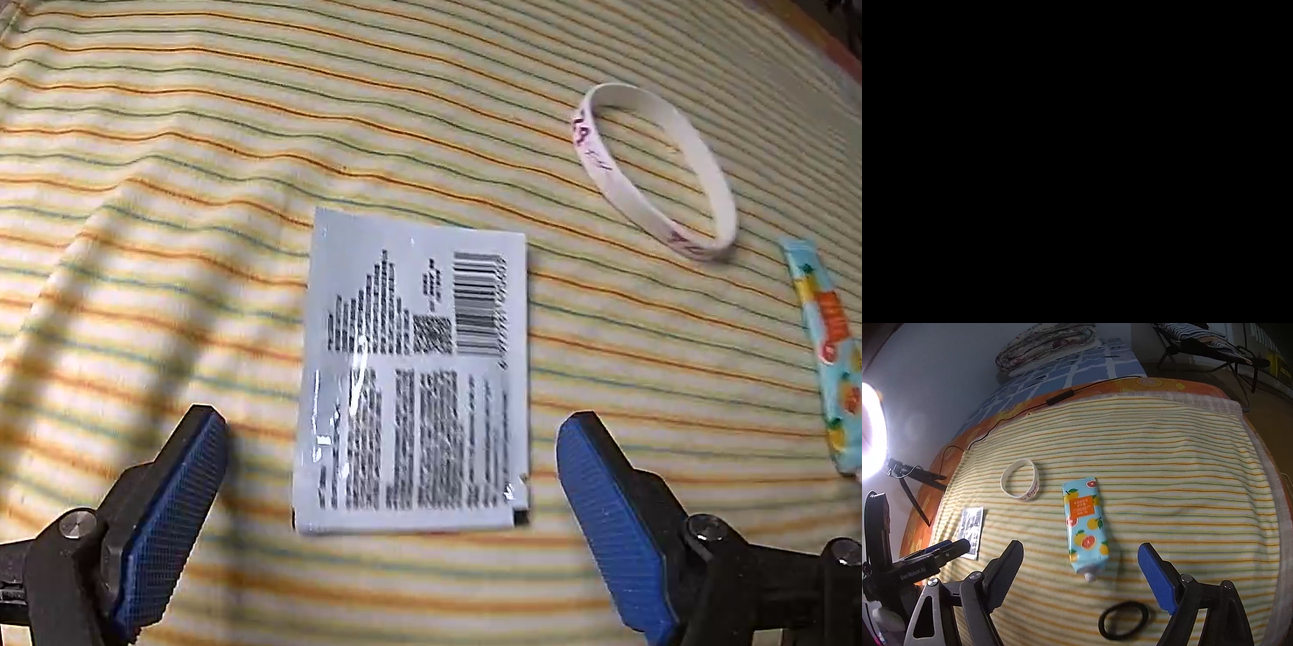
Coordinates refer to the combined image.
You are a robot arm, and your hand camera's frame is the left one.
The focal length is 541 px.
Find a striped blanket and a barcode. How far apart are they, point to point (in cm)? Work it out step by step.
Striped blanket: at (299, 91), depth ~ 15.7 cm
Barcode: at (478, 304), depth ~ 13.9 cm
Offset in the image plane ~ 8.2 cm
Depth offset = 15.7 - 13.9 = 1.8 cm
Straight-line distance = sqrt(offset in the image plane**2 + depth offset**2) = sqrt(8.2**2 + 1.8**2) = 8.4 cm
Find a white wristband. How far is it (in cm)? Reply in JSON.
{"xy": [655, 171], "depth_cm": 17.5}
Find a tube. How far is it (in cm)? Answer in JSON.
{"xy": [829, 359], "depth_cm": 16.0}
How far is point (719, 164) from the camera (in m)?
0.18
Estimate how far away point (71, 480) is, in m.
0.10
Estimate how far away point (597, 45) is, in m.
0.20
